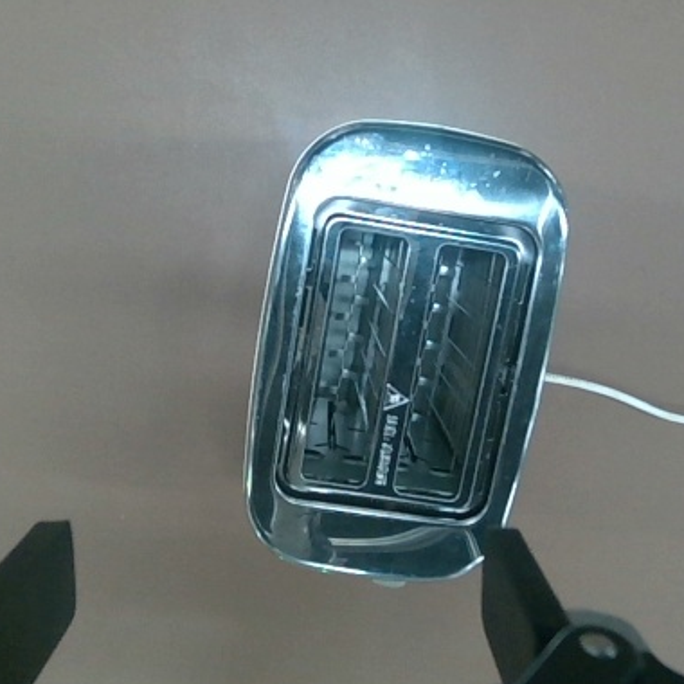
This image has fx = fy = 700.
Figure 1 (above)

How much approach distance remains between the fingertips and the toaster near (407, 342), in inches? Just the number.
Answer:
8.2
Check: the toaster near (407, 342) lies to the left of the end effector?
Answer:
no
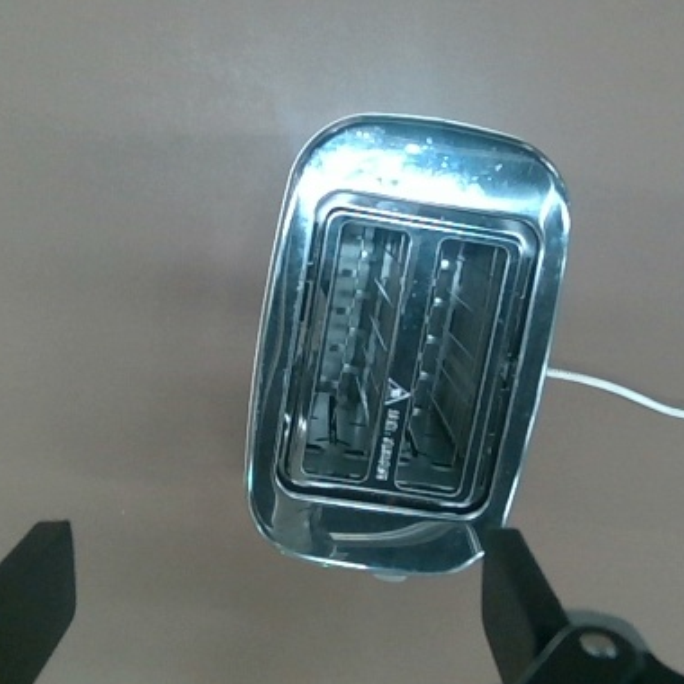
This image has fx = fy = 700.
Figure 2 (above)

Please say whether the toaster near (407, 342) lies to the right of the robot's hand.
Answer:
yes
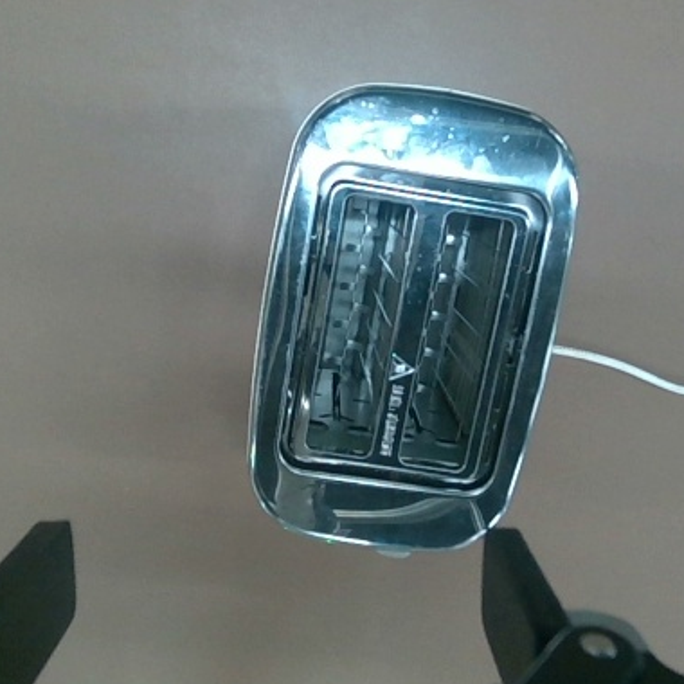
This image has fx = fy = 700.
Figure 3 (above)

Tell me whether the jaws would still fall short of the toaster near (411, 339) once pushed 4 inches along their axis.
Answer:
yes
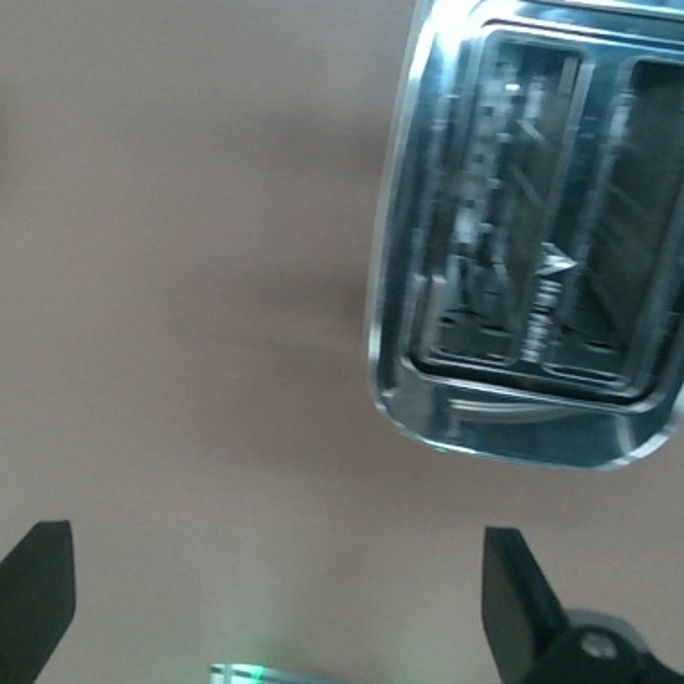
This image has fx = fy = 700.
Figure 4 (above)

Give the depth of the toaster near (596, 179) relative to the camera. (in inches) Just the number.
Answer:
11.3
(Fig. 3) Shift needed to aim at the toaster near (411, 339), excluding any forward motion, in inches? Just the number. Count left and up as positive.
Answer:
[-2.2, 0.4]
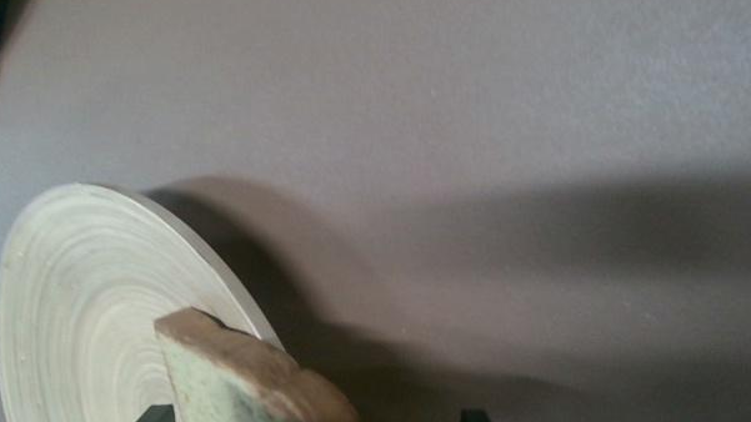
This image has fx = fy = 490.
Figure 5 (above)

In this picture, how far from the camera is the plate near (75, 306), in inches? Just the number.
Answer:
12.3
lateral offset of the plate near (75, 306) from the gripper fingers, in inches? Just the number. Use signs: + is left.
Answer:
6.6
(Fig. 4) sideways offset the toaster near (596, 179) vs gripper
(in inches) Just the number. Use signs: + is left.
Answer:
-4.8
